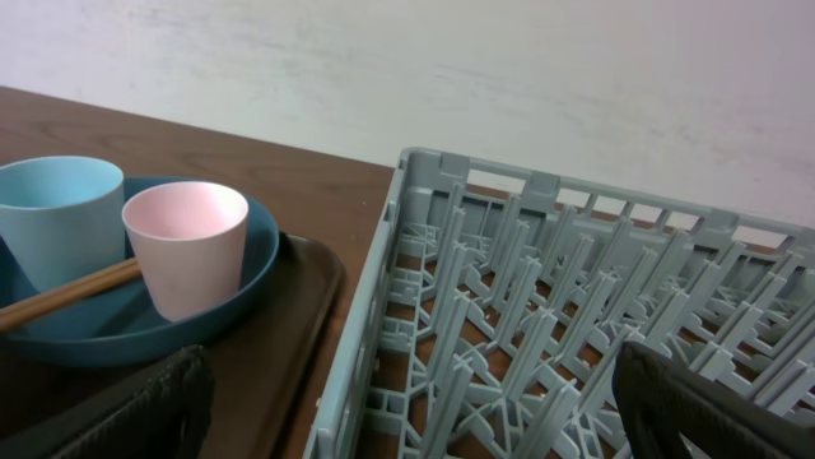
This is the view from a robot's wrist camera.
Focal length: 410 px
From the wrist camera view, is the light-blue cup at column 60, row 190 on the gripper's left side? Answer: yes
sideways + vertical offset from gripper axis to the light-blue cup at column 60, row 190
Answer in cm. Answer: left by 24.9 cm; down by 2.7 cm
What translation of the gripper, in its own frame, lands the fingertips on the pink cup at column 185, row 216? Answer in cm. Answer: left by 16.2 cm; down by 4.7 cm; forward by 20.6 cm
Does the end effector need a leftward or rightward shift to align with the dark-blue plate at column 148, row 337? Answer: left
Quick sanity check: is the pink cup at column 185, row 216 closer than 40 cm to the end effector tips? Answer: yes
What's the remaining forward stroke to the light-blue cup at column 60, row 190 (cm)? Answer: 20.6 cm
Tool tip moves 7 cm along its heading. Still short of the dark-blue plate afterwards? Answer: yes
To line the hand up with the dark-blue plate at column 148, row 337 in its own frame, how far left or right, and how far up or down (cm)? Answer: left by 14.5 cm; down by 8.1 cm
